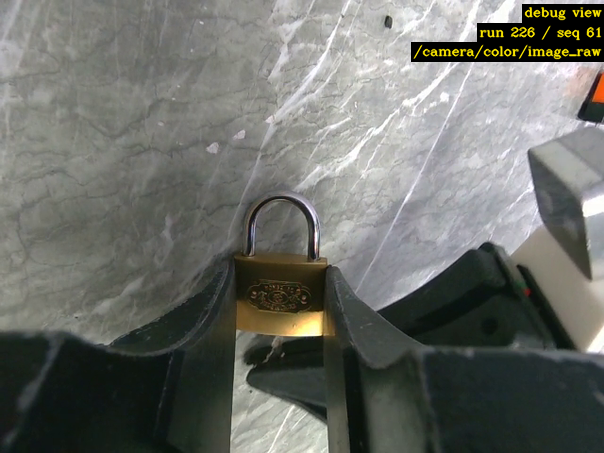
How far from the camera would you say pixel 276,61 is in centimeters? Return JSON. {"value_cm": 12.6}
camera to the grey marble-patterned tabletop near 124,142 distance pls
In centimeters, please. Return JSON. {"value_cm": 10.8}
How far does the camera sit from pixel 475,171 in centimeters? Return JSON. {"value_cm": 25.2}
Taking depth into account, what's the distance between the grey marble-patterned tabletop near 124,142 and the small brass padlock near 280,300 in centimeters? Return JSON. {"value_cm": 6.5}
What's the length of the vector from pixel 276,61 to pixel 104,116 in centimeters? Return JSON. {"value_cm": 5.8}
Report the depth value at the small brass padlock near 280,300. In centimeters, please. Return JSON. {"value_cm": 10.3}
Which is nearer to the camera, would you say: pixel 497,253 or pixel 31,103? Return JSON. {"value": "pixel 31,103"}
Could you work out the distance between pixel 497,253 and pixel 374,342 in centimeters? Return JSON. {"value_cm": 11.3}
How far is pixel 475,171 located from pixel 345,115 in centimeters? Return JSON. {"value_cm": 13.9}
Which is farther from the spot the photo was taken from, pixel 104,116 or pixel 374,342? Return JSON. {"value": "pixel 104,116"}
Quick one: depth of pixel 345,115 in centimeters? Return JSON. {"value_cm": 15.7}
